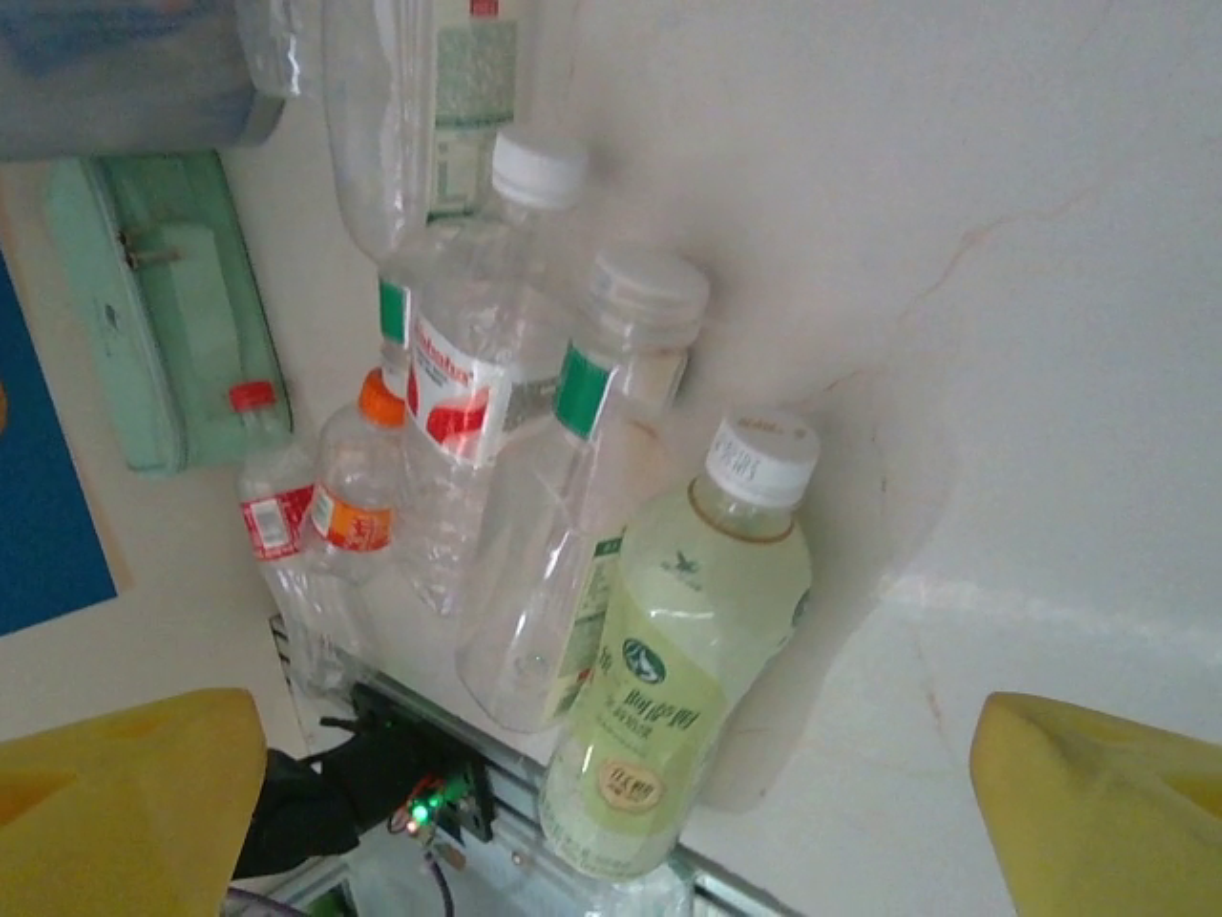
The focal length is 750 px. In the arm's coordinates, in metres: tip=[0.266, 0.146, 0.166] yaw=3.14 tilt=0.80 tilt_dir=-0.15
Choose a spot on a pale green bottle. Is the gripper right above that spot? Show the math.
Pale green bottle: at (711, 587)
Where the gripper would land: (1042, 440)
Offset right in the image ≈ -0.064 m
Offset up in the image ≈ -0.048 m
Image right, in the arm's axes = (cos(yaw), sin(yaw)) = (cos(3.14), sin(3.14)) = (-1.000, 0.002)
Image up, in the arm's axes = (-sin(yaw), cos(yaw)) = (-0.002, -1.000)
Move = offset right · image right + offset up · image up = -0.064 · (-1.000, 0.002) + (-0.048) · (-0.002, -1.000) = (0.064, 0.048) m
New position = tip + move = (0.266, 0.146) + (0.064, 0.048) = (0.330, 0.194) m
Distance to move = √(0.064² + 0.048²) = 0.080 m
Lined up (within 0.02 m)? 0.080 ≥ 0.02, so no
